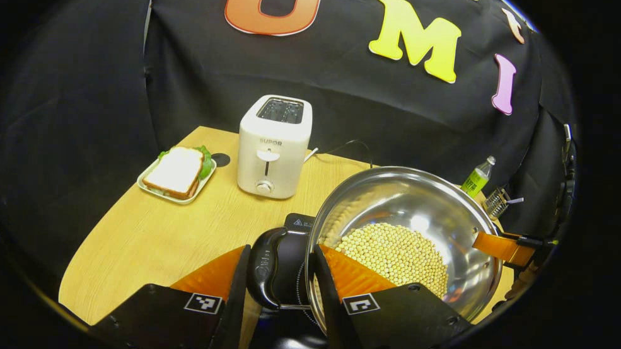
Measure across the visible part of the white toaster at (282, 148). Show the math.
True span ≈ 10.8 cm
Edge pixels: (239, 140), (306, 153)
Span in pixels = √((306 − 239)² + (153 − 140)²) = 68 px
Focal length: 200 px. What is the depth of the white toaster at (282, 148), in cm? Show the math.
Depth = focal length × true span / span in pixels = 200 × 10.8 / 68 = 31.8 cm
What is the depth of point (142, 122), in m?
0.561
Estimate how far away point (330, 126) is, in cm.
59.5
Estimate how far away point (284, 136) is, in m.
0.292
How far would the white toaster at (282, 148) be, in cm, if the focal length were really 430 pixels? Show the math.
Depth = focal length × true span / span in pixels = 430 × 10.8 / 68 = 68.3 cm
